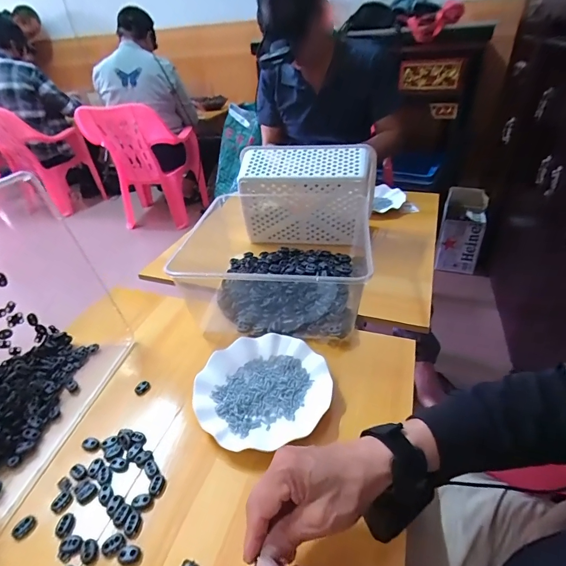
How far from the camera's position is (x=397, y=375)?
533mm

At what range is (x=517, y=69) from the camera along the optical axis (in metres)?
1.34

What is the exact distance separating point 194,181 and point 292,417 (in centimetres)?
215.9

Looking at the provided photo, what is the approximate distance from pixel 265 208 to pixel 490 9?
2252 mm

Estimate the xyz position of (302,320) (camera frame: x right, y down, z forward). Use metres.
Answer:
(0.032, 0.061, 0.589)

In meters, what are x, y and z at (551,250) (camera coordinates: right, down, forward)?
(1.045, -0.125, 1.409)

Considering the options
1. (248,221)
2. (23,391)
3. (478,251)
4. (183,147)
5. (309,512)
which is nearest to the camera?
(309,512)

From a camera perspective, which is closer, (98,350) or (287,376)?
(287,376)

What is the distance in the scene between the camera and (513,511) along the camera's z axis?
396 mm

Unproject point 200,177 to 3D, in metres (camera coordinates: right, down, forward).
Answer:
(-0.550, -0.700, 2.379)

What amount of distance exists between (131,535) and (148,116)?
179.3cm

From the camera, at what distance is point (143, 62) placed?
173.9cm

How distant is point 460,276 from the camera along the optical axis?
157.1 cm

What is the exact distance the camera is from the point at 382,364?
1.797 feet

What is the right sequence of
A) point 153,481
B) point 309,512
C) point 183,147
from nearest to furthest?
1. point 309,512
2. point 153,481
3. point 183,147

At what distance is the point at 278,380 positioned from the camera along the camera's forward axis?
1.660 ft

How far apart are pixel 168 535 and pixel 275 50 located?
1037 millimetres

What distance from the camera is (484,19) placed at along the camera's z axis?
212.7cm

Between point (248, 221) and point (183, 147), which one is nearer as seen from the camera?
point (248, 221)

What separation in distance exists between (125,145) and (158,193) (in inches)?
20.59

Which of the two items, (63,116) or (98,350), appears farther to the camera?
(63,116)

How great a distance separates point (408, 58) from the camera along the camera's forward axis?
1459 millimetres

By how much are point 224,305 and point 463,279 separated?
4.192ft
